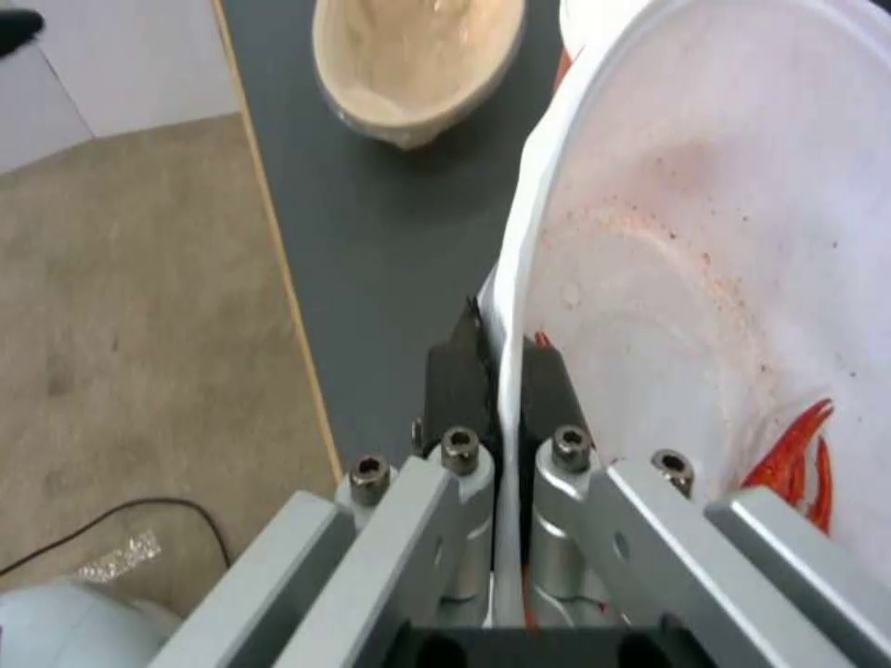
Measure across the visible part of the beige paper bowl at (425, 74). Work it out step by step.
Physical size ≈ 13.6 cm
Edges: (318, 74), (503, 74)
Apparent size = 503 - 318 = 185 px
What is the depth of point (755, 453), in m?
0.190
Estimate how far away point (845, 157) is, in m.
0.170
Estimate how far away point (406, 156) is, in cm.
38.9
